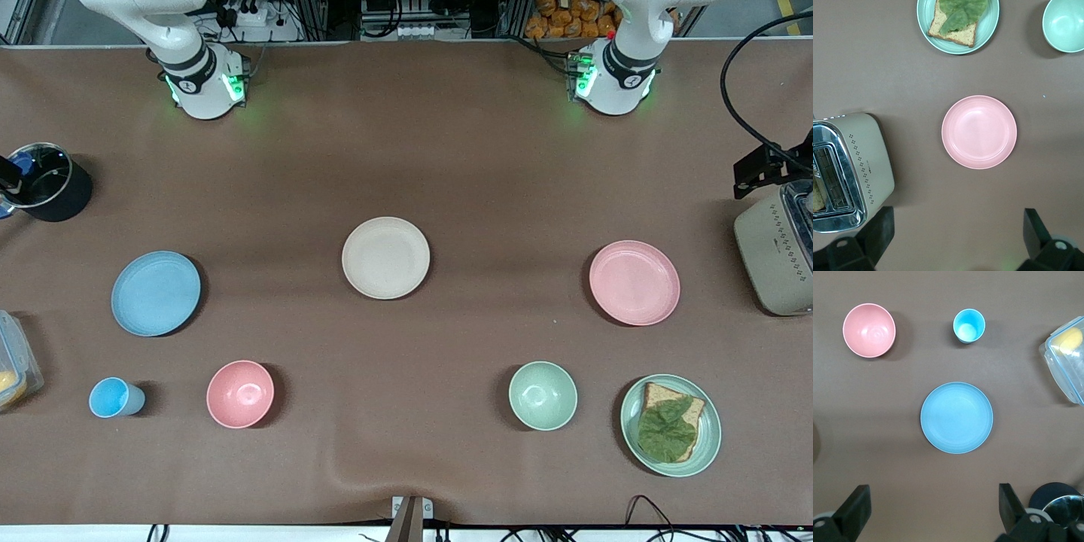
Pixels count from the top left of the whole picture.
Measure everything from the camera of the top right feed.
move to the pale pink plate near column 979, row 131 in tool frame: right by 25 mm, up by 39 mm and forward by 443 mm
